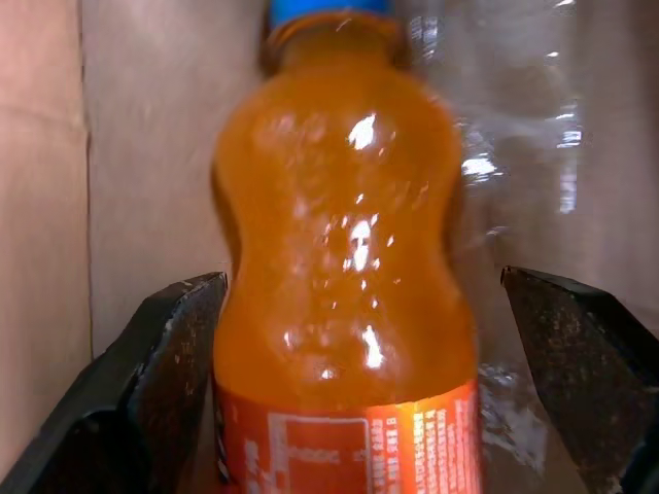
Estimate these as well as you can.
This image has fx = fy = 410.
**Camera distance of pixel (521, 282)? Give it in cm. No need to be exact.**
9 cm

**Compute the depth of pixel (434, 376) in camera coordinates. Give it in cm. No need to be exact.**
7 cm

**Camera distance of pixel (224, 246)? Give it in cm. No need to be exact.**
11 cm

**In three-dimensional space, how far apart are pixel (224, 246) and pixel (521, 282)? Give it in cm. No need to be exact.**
8 cm

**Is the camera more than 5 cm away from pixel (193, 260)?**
Yes

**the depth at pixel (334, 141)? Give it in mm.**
86 mm

